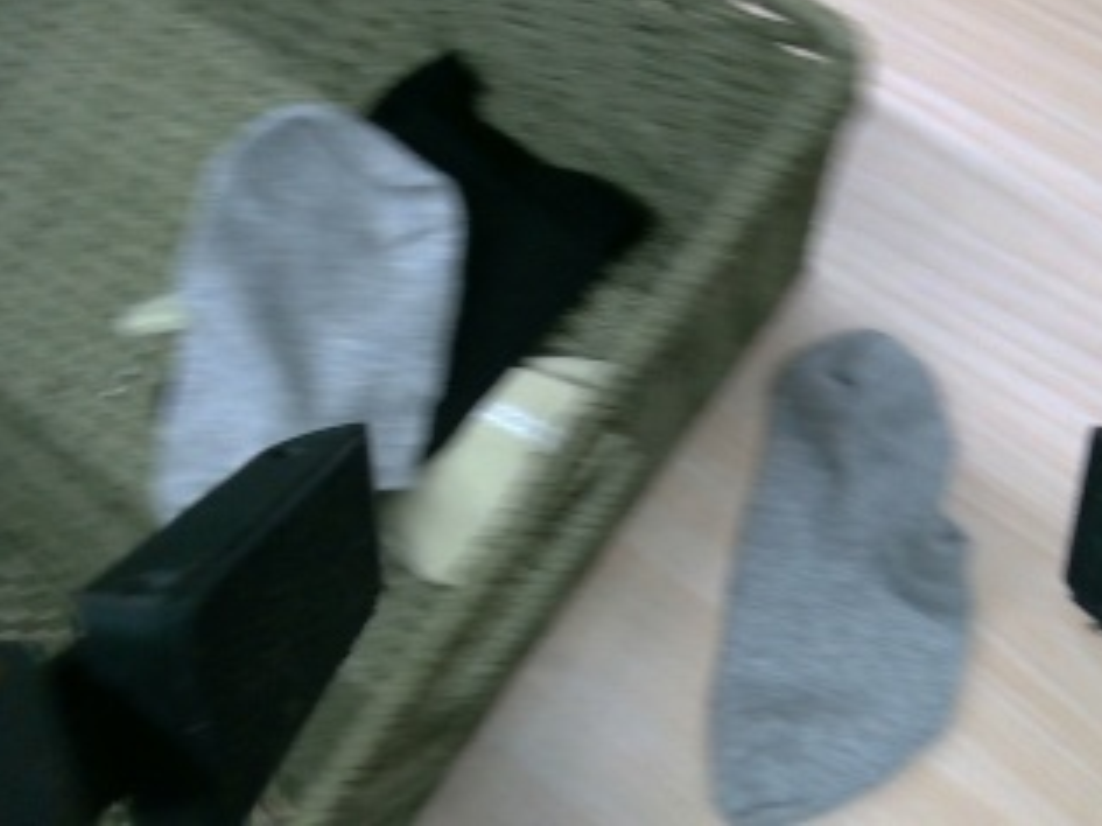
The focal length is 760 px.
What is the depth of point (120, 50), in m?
0.305
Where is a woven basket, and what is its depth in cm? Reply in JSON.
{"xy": [673, 85], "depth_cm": 20.3}
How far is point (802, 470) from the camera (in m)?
0.252
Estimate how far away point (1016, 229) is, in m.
0.253
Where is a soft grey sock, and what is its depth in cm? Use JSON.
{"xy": [848, 610], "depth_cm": 24.5}
